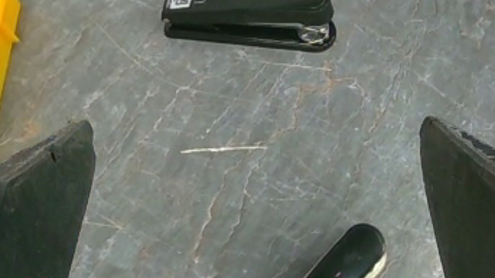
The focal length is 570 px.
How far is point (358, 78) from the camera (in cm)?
48.5
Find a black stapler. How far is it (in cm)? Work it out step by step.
Location: (274, 16)
Endpoints: (162, 18), (331, 18)
Span in pixels = 331 - 162 = 169 px
True span: about 14.5 cm
Distance = focal length * true span / span in pixels = 570 * 14.5 / 169 = 48.9 cm
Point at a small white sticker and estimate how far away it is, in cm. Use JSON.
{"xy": [182, 2], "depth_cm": 48.5}
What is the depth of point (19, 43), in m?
0.52
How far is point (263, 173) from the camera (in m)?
0.45
